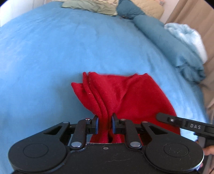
As seen in the photo, which lies farther from the camera: pixel (x=34, y=81) or pixel (x=70, y=41)?
pixel (x=70, y=41)
As seen in the photo, which lies farther from the camera: the red cloth at (x=127, y=96) or the rumpled teal blanket at (x=167, y=44)?
the rumpled teal blanket
As seen in the photo, which lies farther from the camera: pixel (x=108, y=101) or pixel (x=57, y=82)?
pixel (x=57, y=82)
As seen in the photo, which lies farther from the camera: the bright blue bedspread at (x=66, y=53) or pixel (x=45, y=22)?
pixel (x=45, y=22)
As seen in the photo, which lies farther from the camera: pixel (x=191, y=94) or pixel (x=97, y=43)?
pixel (x=191, y=94)
Report the point-to-point distance between the rumpled teal blanket at (x=167, y=44) and the bright blue bedspread at (x=66, y=53). No need to be exact.
66 cm
Using depth, how far is the red cloth at (x=127, y=96) from pixel (x=97, y=43)? No need to be exact.
27 cm
